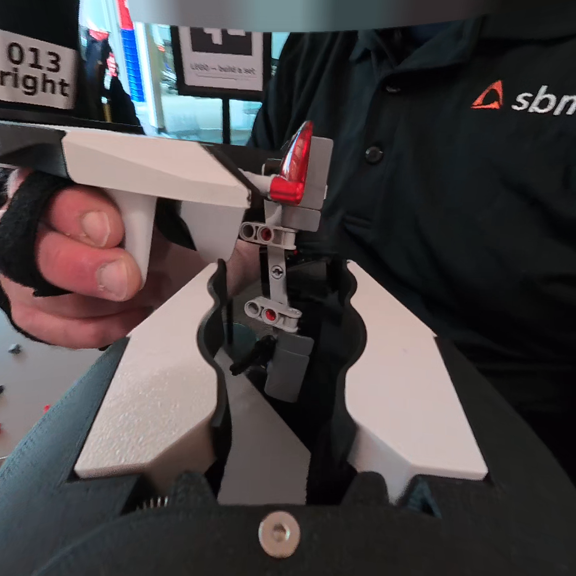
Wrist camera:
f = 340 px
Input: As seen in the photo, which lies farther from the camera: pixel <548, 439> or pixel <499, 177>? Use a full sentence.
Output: Checking pixel <548, 439> against pixel <499, 177>, the farther from the camera turns out to be pixel <548, 439>.
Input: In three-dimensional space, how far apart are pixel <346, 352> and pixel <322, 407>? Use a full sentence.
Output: In the real scene, pixel <346, 352> and pixel <322, 407> are separated by 65 millimetres, point to point.
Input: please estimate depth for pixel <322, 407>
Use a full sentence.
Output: In this image, the depth of pixel <322, 407> is roughly 334 millimetres.
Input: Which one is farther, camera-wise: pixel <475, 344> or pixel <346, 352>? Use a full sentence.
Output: Between pixel <475, 344> and pixel <346, 352>, the object deeper in the scene is pixel <346, 352>.
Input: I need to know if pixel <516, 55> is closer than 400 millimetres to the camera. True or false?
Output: True
